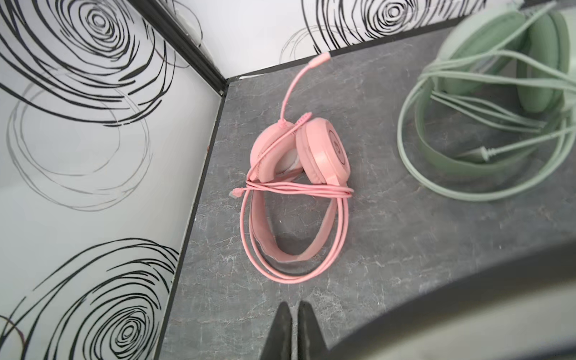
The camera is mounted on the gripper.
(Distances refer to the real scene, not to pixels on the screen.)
Operator: Can you estimate how far the point at (138, 242) is from the point at (405, 92)?
Robot: 54.1 cm
Operator: Roughly how much farther back than the point at (405, 92) is the point at (138, 242)?
Robot: 7.5 cm
Operator: Guess how far the point at (343, 116) is from the lens.
Robot: 42.4 cm
